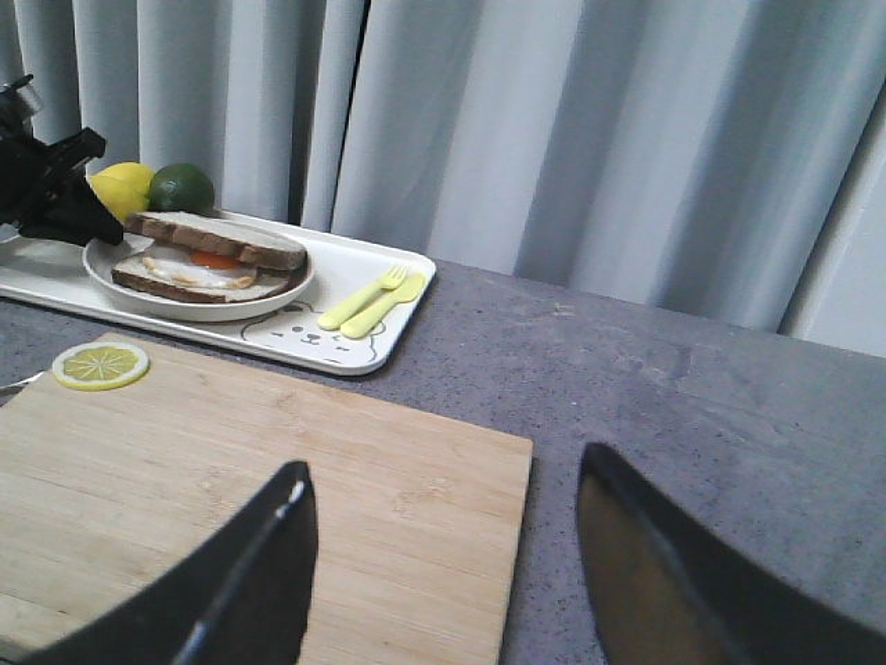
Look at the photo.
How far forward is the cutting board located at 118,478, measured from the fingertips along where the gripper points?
The cutting board located at 118,478: 22.6 centimetres.

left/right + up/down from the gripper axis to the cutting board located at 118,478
Move the gripper 18.2 centimetres left and 14.7 centimetres down.

